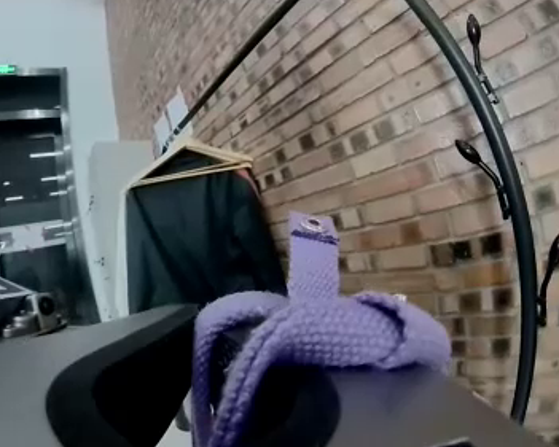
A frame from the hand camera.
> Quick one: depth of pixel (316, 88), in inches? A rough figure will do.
It's roughly 25in from the lens.
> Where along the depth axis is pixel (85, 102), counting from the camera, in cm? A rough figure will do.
The camera is 175cm from pixel (85, 102).
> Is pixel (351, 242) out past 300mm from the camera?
yep
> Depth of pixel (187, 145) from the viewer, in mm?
About 781mm.
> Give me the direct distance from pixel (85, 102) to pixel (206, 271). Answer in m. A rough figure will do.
Close to 2.45m.
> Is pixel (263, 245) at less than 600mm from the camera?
nope
